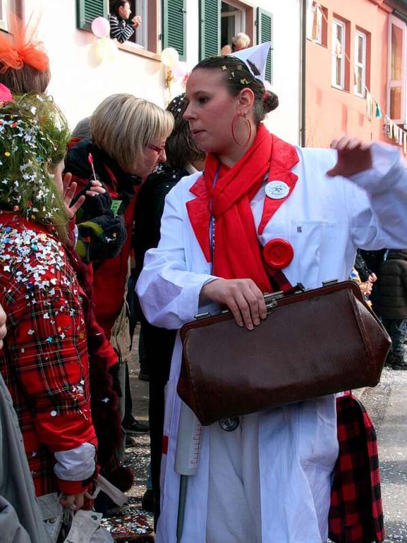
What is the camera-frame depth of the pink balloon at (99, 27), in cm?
943.8
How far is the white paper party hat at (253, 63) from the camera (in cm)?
258.4
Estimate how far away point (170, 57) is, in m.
10.90
